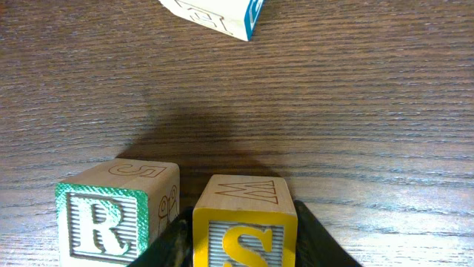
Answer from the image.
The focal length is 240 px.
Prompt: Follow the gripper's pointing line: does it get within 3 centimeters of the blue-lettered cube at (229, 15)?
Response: No.

